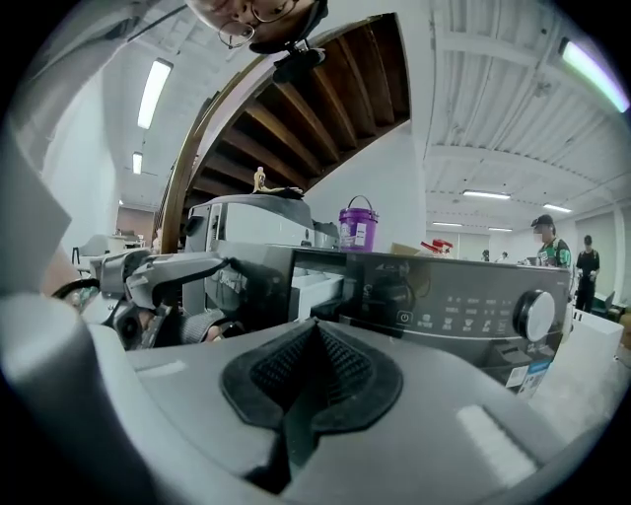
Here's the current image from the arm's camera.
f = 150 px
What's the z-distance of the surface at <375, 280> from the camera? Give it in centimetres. 18 cm
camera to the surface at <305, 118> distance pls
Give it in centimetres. 103 cm
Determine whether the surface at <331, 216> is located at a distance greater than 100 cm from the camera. yes
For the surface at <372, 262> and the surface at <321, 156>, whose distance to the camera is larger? the surface at <321, 156>
